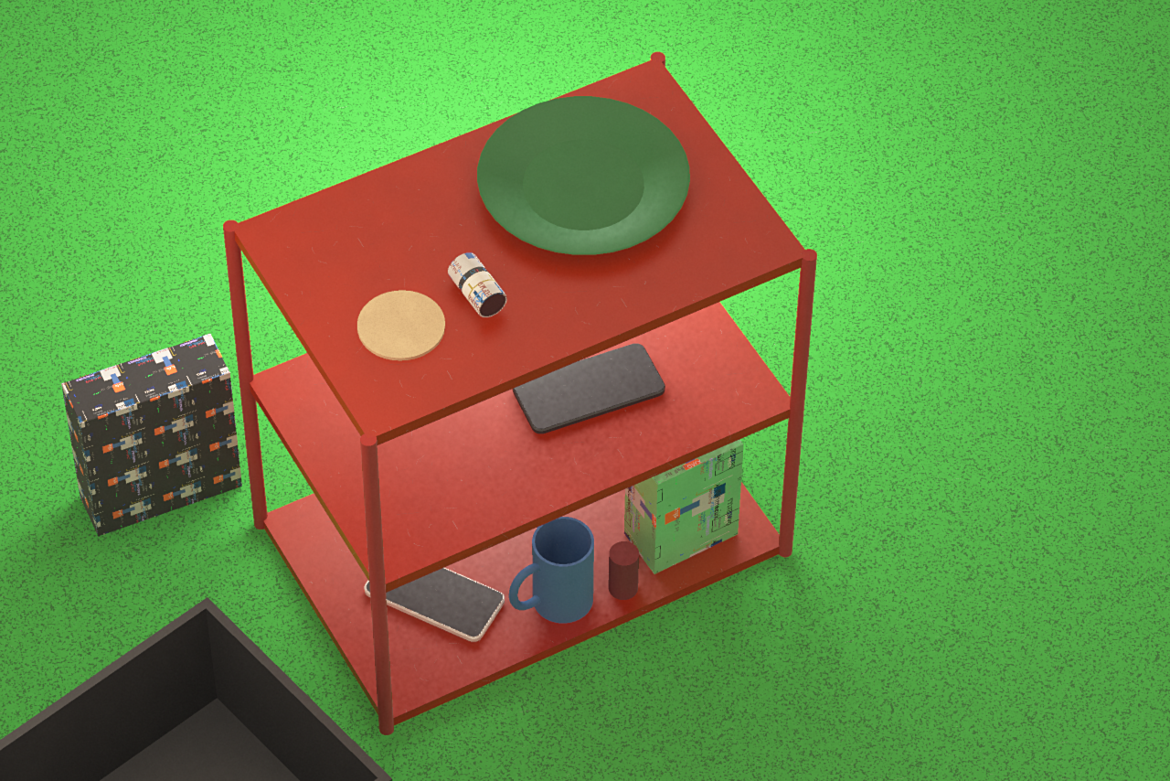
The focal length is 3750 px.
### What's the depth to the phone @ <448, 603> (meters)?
4.1 m, roughly.

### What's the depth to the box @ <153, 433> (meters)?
4.1 m, roughly.

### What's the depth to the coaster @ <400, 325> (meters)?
3.7 m, roughly.

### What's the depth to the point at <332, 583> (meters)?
4.1 m, roughly.

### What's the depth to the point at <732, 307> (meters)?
4.4 m, roughly.

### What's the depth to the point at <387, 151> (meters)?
4.5 m, roughly.

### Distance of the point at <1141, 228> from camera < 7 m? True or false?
true

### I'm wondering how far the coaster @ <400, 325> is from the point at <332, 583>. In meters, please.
Straight line: 0.5 m.

